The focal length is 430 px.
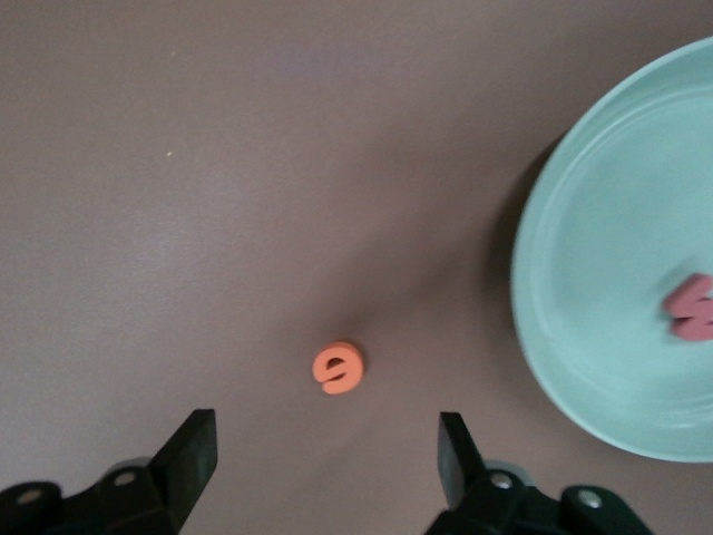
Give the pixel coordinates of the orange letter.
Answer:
[338,366]

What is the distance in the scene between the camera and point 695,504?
0.811 ft

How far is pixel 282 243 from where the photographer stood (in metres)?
0.217

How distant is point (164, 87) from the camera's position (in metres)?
0.201

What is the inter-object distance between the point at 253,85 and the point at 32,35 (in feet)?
0.338

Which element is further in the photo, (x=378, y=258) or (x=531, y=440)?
(x=531, y=440)

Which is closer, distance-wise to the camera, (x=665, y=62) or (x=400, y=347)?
(x=665, y=62)

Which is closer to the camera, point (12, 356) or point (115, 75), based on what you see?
point (115, 75)

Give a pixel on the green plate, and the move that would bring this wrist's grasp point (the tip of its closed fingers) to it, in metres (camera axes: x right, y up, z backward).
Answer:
(601, 291), offset (0.133, 0.049, -0.053)

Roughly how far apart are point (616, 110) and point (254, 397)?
0.226 meters

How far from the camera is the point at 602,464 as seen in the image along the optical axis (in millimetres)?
242

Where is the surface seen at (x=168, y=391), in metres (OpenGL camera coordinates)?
(-0.104, -0.067, -0.234)

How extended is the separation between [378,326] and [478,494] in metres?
0.126

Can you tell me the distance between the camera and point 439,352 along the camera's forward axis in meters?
0.228

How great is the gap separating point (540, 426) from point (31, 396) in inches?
11.09

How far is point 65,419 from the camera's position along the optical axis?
23.8cm

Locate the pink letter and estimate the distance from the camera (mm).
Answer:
[693,310], 214 mm

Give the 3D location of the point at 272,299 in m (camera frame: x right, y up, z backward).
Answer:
(-0.045, -0.015, -0.223)

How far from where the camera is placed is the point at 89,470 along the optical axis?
245 mm

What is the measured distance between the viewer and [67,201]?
0.698ft
